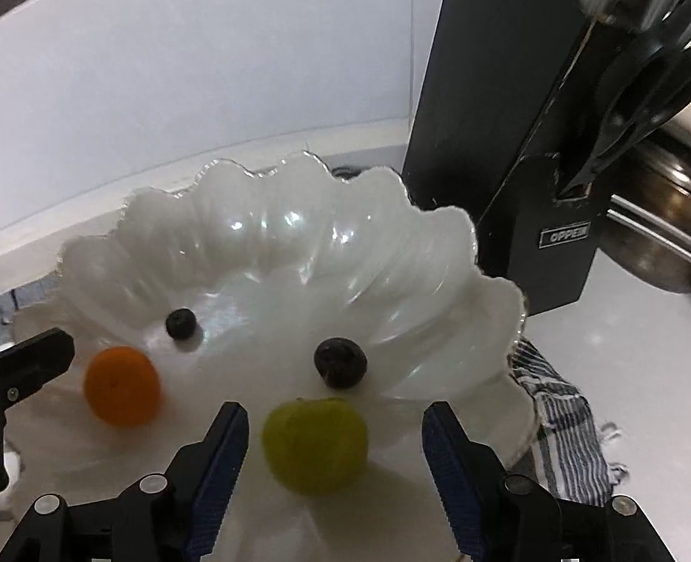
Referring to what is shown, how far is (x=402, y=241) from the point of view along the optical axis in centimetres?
23.2

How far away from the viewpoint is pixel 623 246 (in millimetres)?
264

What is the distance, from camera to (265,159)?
1.014 ft

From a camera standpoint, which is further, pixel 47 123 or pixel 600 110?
pixel 47 123

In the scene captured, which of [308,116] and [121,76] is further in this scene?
[308,116]

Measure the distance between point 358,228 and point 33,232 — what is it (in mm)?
303

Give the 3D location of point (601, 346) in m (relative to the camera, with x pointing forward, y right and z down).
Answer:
(0.223, 0.179, 0.042)

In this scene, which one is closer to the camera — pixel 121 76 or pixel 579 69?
pixel 579 69

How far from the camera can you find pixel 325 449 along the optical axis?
5.66 inches

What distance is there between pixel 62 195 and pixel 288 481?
311 millimetres

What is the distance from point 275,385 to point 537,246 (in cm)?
17.0

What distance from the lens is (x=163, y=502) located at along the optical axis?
65 mm

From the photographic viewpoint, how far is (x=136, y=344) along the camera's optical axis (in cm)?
22.7

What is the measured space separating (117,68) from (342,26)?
0.570 ft

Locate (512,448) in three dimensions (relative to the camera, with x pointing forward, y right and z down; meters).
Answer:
(0.123, 0.062, 0.061)

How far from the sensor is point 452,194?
23.6cm

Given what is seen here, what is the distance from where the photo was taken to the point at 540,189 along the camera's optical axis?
17.7 centimetres

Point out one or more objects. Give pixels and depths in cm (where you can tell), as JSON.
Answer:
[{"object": "orange fruit", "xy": [122, 387], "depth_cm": 17.4}, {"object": "green fruit", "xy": [316, 447], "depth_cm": 14.4}, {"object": "black knife block", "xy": [510, 138], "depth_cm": 16.1}, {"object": "white scalloped glass bowl", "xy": [299, 224]}]
